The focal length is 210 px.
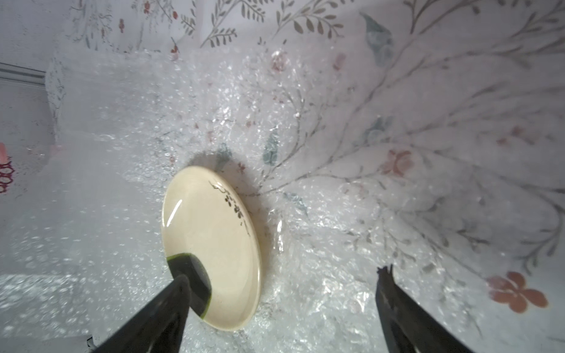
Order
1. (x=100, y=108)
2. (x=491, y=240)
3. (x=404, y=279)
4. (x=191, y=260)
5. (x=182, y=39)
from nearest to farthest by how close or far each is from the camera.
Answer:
(x=491, y=240) → (x=404, y=279) → (x=182, y=39) → (x=191, y=260) → (x=100, y=108)

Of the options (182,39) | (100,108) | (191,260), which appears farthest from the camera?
(100,108)

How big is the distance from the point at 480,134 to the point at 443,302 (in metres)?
0.09

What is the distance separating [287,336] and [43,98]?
2.962 ft

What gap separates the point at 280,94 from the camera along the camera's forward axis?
15.7 cm

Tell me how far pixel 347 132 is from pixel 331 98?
2.4 cm

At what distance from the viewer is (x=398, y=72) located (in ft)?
0.37

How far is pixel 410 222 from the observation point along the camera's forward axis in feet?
0.39

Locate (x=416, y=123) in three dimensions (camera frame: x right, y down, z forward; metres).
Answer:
(0.074, -0.028, 0.112)

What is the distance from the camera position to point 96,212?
0.43 meters

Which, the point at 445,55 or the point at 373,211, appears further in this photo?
the point at 373,211

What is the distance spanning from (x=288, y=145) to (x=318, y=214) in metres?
0.05

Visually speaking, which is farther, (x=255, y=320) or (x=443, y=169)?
(x=255, y=320)

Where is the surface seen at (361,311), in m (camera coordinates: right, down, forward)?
(0.055, 0.087, 0.141)

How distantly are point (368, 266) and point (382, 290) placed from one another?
45 millimetres

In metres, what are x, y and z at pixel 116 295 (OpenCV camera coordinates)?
(-0.338, 0.226, 0.420)

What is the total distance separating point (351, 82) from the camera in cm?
12.8

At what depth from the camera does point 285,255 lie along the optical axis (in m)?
0.17

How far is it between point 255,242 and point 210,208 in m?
0.07

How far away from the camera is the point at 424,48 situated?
10.6cm

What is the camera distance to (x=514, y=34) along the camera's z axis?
0.09m

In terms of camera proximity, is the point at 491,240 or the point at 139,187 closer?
the point at 491,240

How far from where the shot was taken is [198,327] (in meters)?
0.26
